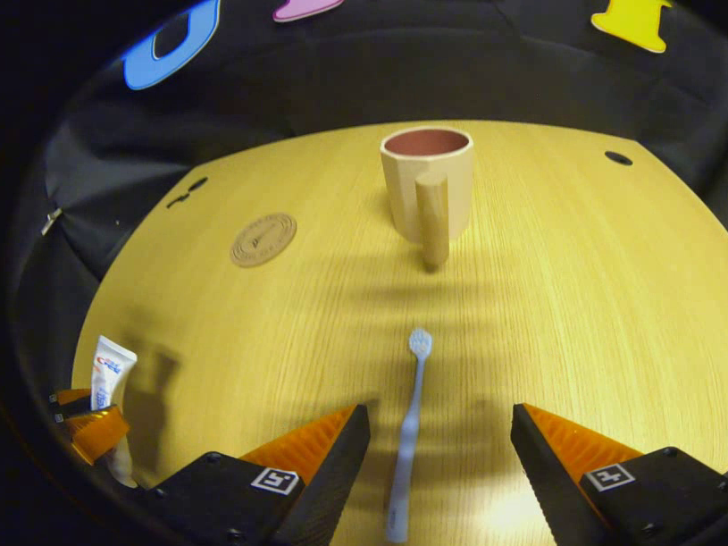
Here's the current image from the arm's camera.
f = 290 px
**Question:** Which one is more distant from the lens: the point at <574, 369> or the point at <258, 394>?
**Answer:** the point at <258, 394>

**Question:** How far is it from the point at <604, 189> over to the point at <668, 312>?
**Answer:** 20.7 cm

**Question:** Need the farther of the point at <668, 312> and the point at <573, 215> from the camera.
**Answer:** the point at <573, 215>

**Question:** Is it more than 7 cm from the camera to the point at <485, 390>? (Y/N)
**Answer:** Y

